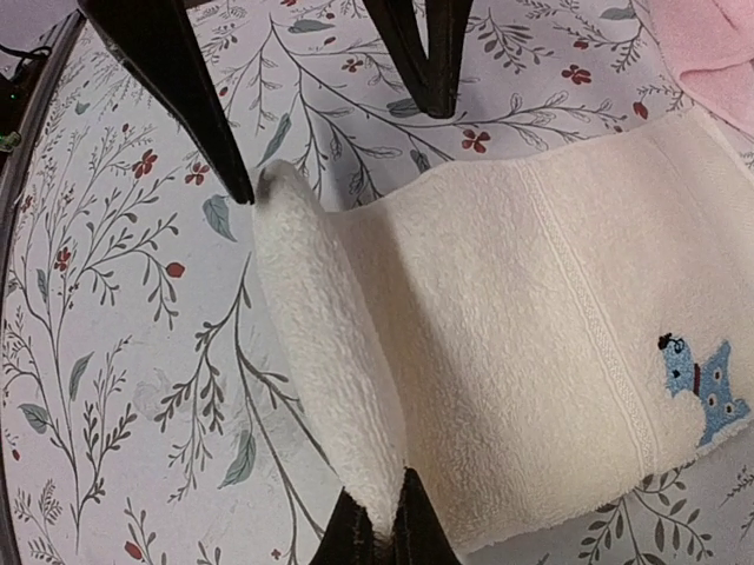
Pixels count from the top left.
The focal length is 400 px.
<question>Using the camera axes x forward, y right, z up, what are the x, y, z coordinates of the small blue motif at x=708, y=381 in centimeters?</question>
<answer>(10.6, 11.7, -3.6)</answer>
